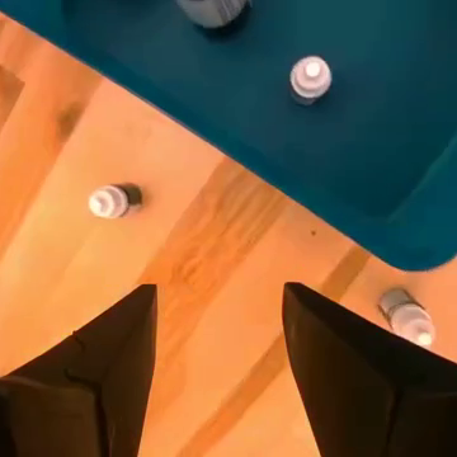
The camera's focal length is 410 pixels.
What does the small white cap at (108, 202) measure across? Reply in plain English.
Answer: roughly 0.023 m
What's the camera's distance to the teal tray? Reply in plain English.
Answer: It's 0.220 m away.
